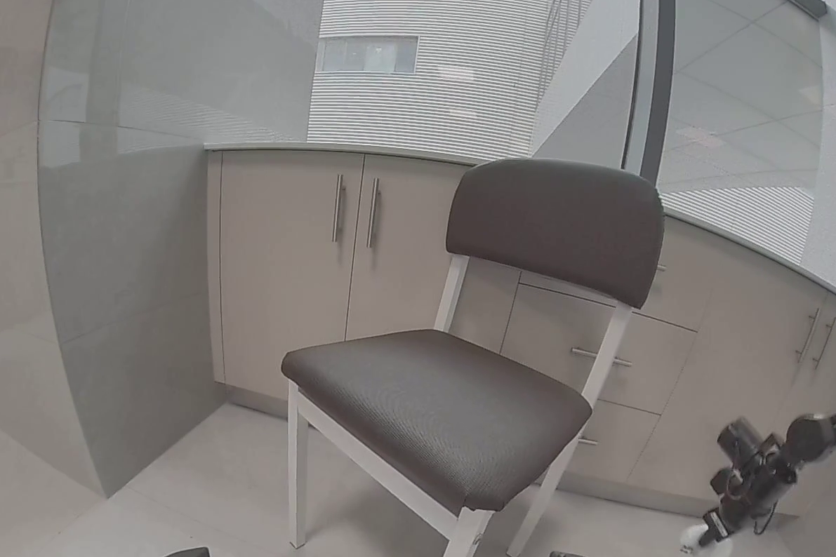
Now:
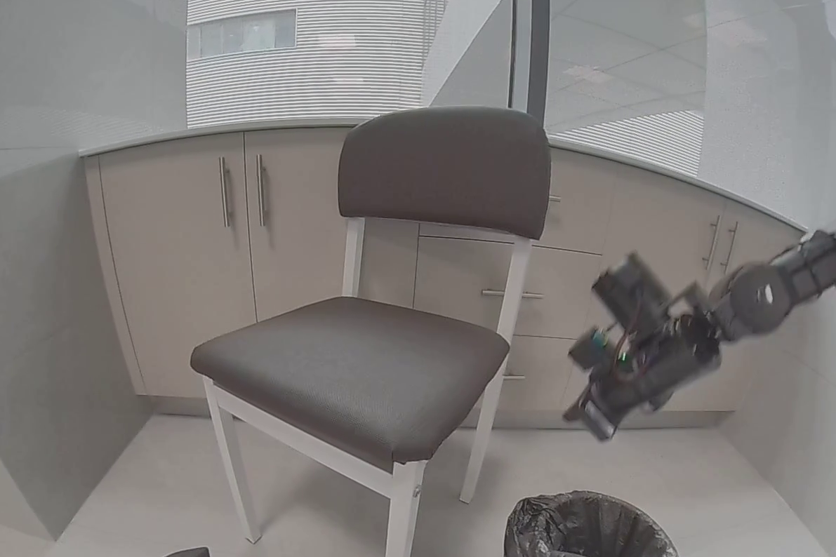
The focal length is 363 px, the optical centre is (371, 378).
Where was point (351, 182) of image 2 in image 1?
[461, 220]
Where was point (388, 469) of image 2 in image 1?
[455, 512]
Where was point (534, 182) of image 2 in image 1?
[644, 250]
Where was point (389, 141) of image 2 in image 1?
[505, 186]
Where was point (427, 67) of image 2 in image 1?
[541, 110]
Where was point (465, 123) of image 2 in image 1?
[584, 180]
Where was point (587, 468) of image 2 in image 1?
[642, 548]
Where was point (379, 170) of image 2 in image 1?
[491, 213]
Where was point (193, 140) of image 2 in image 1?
[315, 153]
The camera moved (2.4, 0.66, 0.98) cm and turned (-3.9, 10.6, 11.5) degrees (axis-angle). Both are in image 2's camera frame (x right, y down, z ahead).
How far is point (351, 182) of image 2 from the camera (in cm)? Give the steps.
Match in image 1: (461, 220)
Lens distortion: too large to triangulate
Depth ≈ 64.0 cm
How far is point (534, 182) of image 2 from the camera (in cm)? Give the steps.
Match in image 1: (644, 250)
Lens distortion: too large to triangulate
Depth ≈ 48.1 cm
